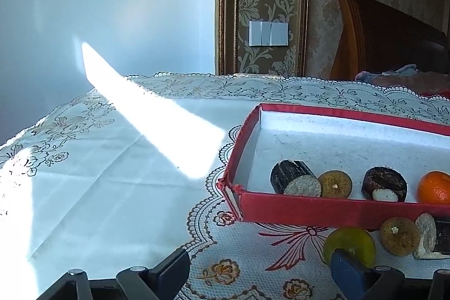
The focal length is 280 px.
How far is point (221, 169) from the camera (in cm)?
27.4
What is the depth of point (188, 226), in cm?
20.3
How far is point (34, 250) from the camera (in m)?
0.164
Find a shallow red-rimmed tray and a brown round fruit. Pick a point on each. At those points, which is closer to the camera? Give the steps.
Shallow red-rimmed tray: pixel (353, 142), depth ≈ 33.7 cm
Brown round fruit: pixel (336, 183), depth ≈ 21.8 cm
Compare the depths: 21.8 < 33.7
Closer to the camera: brown round fruit
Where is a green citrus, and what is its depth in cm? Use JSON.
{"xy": [357, 241], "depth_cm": 16.3}
